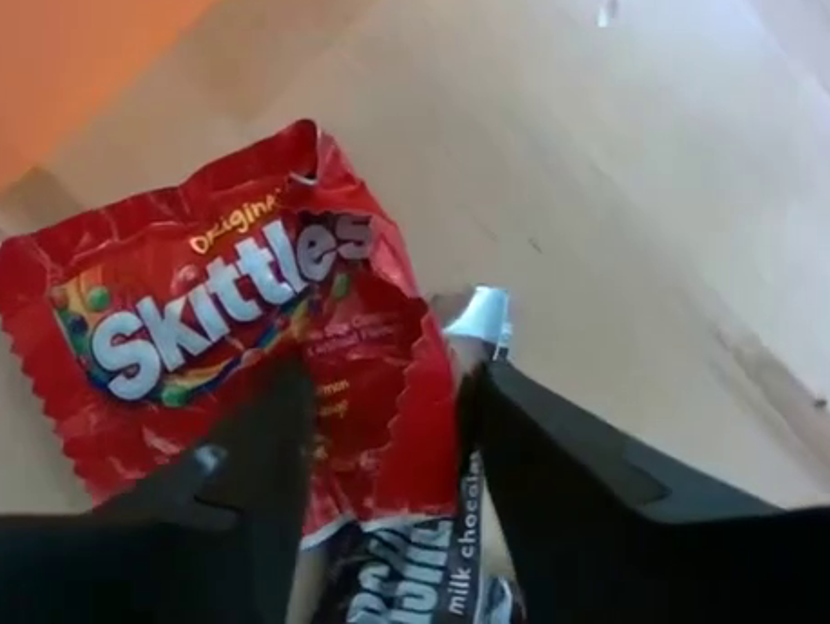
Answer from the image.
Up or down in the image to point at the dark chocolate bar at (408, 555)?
down
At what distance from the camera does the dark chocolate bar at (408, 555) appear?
approx. 4.0 inches
